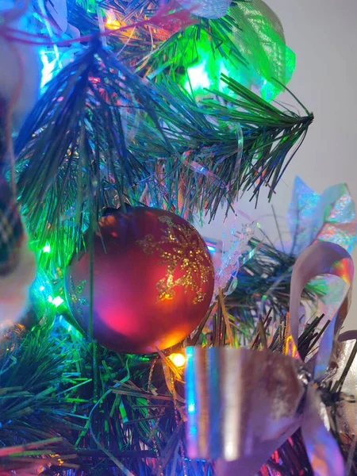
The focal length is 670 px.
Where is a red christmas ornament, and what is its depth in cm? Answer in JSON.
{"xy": [143, 280], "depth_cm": 26.6}
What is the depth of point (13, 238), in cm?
24.8
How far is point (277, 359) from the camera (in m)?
0.244
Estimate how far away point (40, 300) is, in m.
0.299
